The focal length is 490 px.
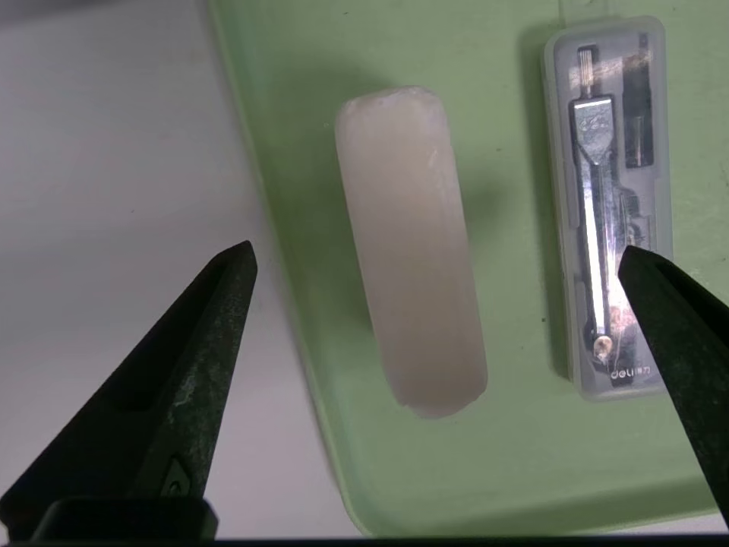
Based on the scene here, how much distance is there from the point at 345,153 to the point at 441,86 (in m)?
0.067

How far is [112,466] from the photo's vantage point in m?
0.067

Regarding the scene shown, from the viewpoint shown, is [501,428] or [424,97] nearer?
[424,97]

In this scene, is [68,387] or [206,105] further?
[68,387]

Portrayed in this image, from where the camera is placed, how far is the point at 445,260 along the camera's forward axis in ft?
0.381

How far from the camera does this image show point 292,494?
0.204 meters

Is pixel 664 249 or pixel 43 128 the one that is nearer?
pixel 664 249

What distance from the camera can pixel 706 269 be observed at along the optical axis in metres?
0.168

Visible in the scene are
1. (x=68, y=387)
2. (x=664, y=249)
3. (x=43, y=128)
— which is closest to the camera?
(x=664, y=249)

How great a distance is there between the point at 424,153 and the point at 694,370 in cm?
7.0

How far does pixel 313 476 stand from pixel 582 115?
0.169m

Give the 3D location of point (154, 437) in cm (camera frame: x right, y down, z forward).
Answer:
(-3.0, 2.3, 7.1)

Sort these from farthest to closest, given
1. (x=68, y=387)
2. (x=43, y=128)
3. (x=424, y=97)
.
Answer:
(x=68, y=387), (x=43, y=128), (x=424, y=97)

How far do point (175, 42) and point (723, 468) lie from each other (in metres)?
0.191

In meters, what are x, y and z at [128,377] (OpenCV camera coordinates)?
(-0.038, 0.017, 0.082)

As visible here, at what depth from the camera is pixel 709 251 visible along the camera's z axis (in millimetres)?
166

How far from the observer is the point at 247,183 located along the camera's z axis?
0.582 ft

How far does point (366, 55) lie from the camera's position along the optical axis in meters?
0.163

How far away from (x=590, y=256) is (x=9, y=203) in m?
0.208

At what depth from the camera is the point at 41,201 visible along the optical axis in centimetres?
18.6

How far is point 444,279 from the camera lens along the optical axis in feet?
0.384

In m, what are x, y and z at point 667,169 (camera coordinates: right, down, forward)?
(0.099, -0.034, 0.151)
